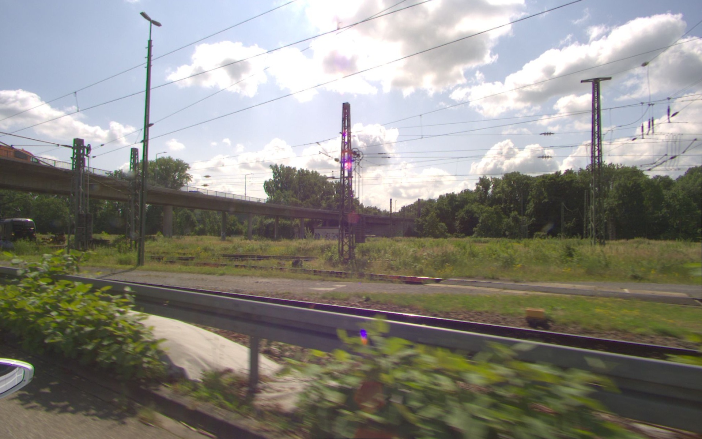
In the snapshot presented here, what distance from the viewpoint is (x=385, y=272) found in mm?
16969

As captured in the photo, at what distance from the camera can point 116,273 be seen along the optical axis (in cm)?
1483

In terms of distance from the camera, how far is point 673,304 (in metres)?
9.10

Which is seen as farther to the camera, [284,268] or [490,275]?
[284,268]

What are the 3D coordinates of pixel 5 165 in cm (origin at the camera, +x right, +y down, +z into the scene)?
(-3366, -567, 3494)

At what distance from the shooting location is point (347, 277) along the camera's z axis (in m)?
14.2

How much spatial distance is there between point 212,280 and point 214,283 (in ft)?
3.08

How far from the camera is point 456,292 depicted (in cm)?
1040

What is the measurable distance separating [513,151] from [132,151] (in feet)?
102

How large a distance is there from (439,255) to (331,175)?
9.68 metres

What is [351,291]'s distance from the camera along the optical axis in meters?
10.3

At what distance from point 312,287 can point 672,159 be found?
19483mm

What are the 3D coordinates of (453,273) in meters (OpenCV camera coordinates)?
(4.48, 2.01, 15.74)

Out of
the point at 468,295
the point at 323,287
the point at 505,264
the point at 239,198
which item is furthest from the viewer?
the point at 239,198

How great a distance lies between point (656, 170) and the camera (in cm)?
2012

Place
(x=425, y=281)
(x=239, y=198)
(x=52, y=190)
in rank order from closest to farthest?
(x=425, y=281) → (x=52, y=190) → (x=239, y=198)

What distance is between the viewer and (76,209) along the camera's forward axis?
68.0 ft

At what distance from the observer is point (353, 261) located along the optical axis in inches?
787

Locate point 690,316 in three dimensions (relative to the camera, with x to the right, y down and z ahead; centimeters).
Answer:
(710, 183, 752)

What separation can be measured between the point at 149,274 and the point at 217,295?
19.9 ft

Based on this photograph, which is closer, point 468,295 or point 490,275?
point 468,295

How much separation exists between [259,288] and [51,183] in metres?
44.5

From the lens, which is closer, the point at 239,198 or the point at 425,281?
the point at 425,281
